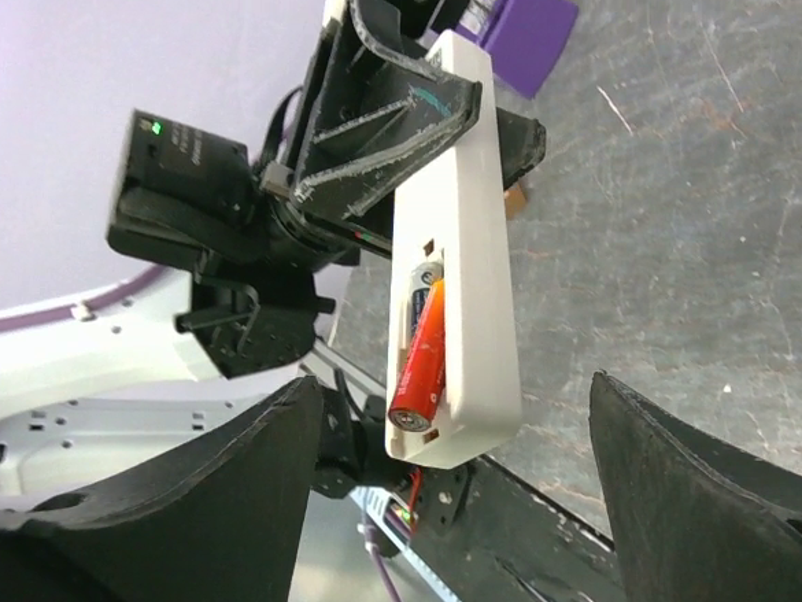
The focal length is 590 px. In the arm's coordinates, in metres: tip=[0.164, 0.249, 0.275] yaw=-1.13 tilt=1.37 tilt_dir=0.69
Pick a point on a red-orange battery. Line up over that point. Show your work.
Red-orange battery: at (424, 373)
Where the gripper would land: (453, 389)
Gap right in the image: about 0.003 m
Gap up in the image: about 0.002 m
Image right, in the arm's axes = (cos(yaw), sin(yaw)) = (cos(-1.13), sin(-1.13)) = (0.427, -0.904)
Image up, in the arm's axes = (-sin(yaw), cos(yaw)) = (0.904, 0.427)
Move = gap right * image right + gap up * image up = 0.003 * (0.427, -0.904) + 0.002 * (0.904, 0.427) = (0.003, -0.002) m
Goal = tip + move = (0.164, 0.249) + (0.003, -0.002) = (0.167, 0.247) m
Distance to move = sqrt(0.003^2 + (-0.002)^2) = 0.004 m
Already lined up (within 0.02 m)? 0.004 < 0.02, so yes
